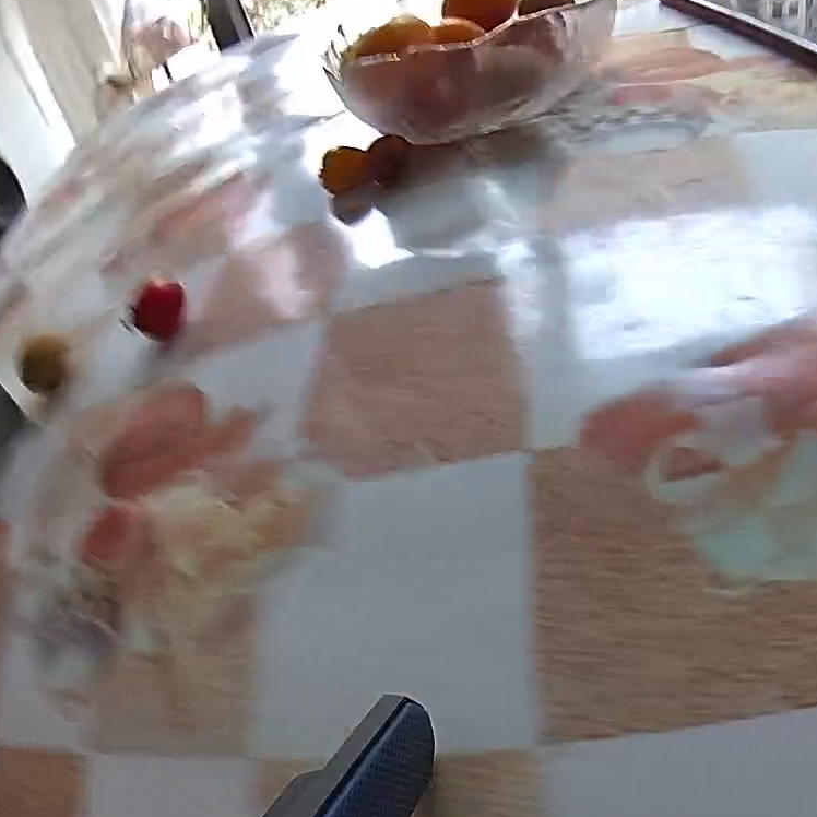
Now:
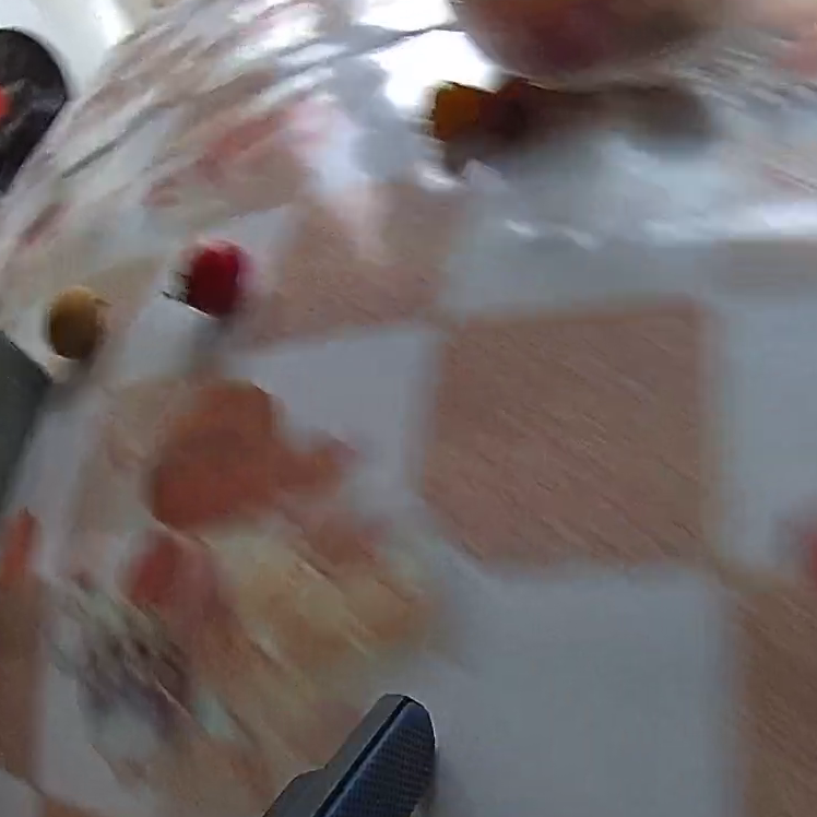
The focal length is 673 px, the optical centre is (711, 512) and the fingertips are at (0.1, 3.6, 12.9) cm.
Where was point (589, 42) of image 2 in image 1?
[449, 99]
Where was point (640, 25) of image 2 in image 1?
[491, 81]
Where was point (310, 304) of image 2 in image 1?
[232, 322]
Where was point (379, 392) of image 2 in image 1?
[282, 373]
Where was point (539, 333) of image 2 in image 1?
[405, 313]
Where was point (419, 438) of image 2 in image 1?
[310, 400]
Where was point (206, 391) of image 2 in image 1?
[150, 395]
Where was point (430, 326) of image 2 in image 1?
[324, 322]
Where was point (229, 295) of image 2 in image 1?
[169, 324]
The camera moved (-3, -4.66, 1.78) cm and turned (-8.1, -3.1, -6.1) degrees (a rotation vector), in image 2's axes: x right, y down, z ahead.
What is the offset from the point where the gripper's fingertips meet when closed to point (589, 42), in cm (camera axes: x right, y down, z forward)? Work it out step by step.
Match in image 1: (449, 99)
Lens distortion: too large to triangulate
Estimated depth ~ 15.5 cm
Right of the camera ~ -3.5 cm
Down from the camera ~ -13.4 cm
From the fingertips = (right, down, depth) - fingertips = (-3.5, -13.4, 15.5) - (0.1, 3.6, 12.9) = (-3.6, -17.0, 2.6) cm
Between the fingers? no
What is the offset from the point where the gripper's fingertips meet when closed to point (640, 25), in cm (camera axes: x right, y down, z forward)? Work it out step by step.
Match in image 1: (491, 81)
Lens distortion: too large to triangulate
Estimated depth ~ 15.1 cm
Right of the camera ~ -2.0 cm
Down from the camera ~ -13.6 cm
From the fingertips = (right, down, depth) - fingertips = (-2.0, -13.6, 15.1) - (0.1, 3.6, 12.9) = (-2.1, -17.2, 2.2) cm
Between the fingers? no
